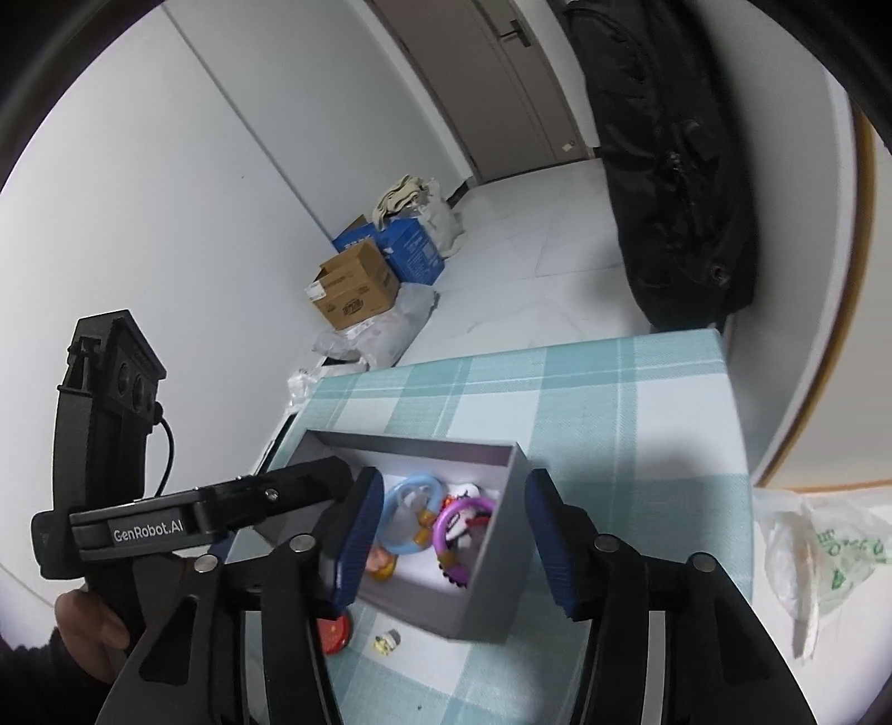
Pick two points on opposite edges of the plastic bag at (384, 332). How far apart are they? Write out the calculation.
Actual size ≈ 40.5 cm
Edge pixels: (340, 359), (435, 302)
Size in pixels = √((435 − 340)² + (359 − 302)²) = 111 px
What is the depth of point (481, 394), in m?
0.284
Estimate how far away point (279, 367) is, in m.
1.105
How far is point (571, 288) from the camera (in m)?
1.007
